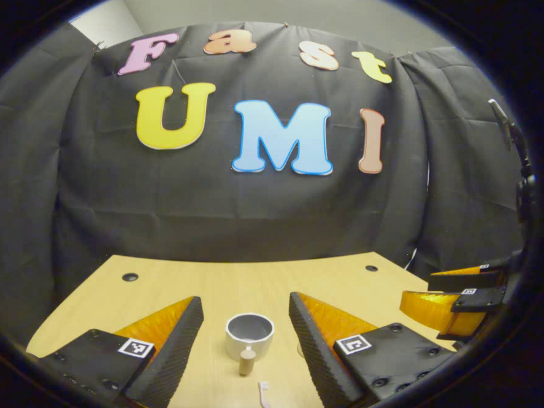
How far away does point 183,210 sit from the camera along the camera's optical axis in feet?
2.199

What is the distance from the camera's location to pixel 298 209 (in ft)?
2.482

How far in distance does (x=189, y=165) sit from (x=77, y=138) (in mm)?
616

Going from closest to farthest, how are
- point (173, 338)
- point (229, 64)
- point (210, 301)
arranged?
point (173, 338)
point (210, 301)
point (229, 64)

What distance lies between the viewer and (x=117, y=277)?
0.495m

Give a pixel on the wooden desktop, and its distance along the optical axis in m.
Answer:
(213,283), 0.588 m

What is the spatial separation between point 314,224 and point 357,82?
0.790m

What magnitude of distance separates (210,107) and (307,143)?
40.5 cm

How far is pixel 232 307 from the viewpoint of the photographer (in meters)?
0.485

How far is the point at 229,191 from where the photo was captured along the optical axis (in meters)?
0.696

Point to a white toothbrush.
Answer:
[264, 403]

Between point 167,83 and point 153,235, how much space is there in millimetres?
720

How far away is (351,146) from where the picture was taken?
75.4cm

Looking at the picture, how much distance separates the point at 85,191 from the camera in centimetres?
56.0

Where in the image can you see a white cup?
(248,334)

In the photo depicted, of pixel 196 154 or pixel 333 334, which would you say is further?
pixel 196 154

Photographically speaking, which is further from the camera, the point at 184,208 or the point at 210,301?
the point at 184,208

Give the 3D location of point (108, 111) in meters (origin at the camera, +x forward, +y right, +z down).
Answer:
(0.532, -0.674, -0.472)

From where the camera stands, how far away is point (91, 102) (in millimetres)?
490

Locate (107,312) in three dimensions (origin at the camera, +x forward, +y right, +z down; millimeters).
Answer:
(325, -452, 362)
